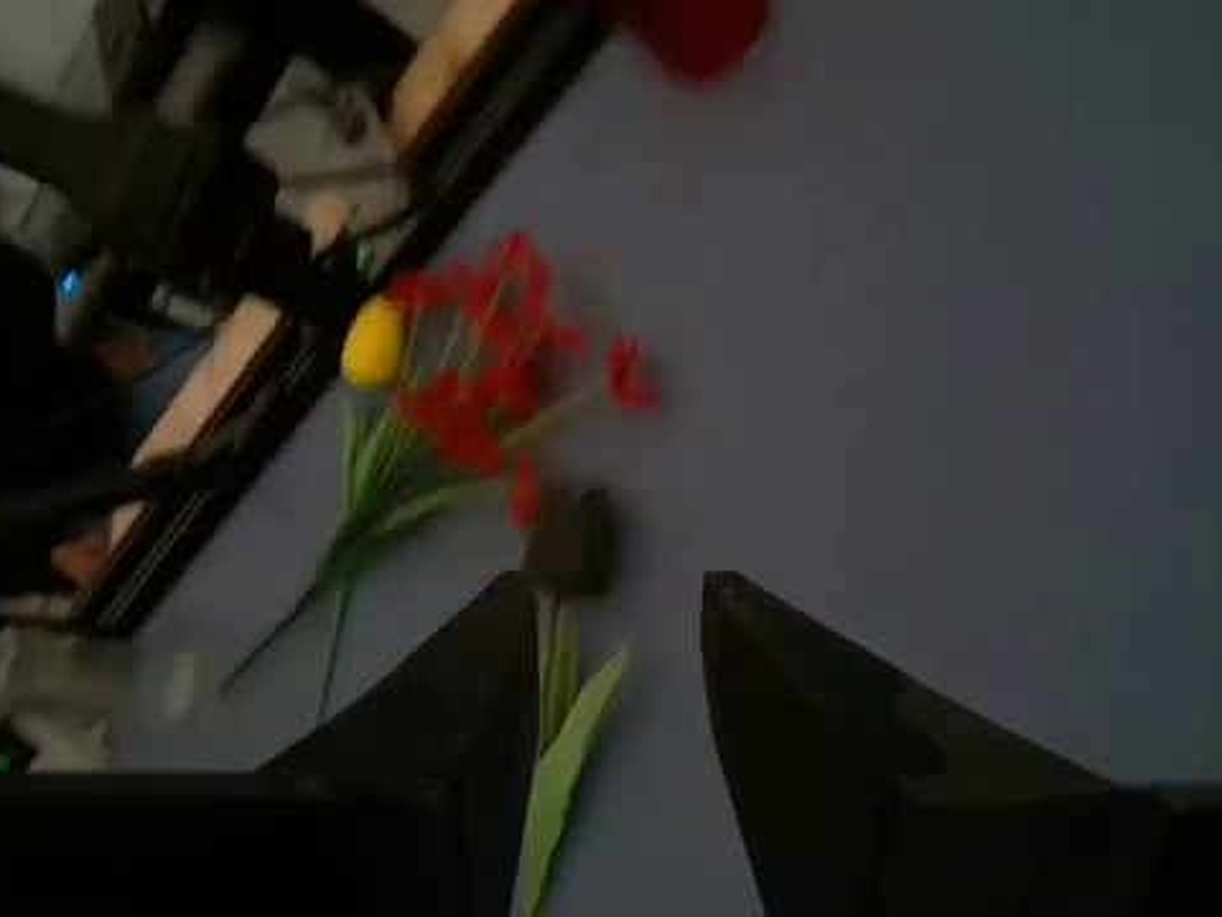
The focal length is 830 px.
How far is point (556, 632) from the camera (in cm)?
32.6
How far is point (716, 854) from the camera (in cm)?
26.1
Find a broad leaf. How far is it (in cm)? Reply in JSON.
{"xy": [566, 760], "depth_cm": 29.5}
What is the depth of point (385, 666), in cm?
40.8
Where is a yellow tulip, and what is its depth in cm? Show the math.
Pixel: (372, 352)
Opposite edges: (372, 299), (372, 385)
Size in pixels = 385 - 299 = 86 px
Physical size: about 4.7 cm
Depth = focal length * physical size / size in pixels = 830 * 4.7 / 86 = 45.4 cm
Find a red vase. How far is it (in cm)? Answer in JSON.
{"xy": [706, 59], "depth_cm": 35.9}
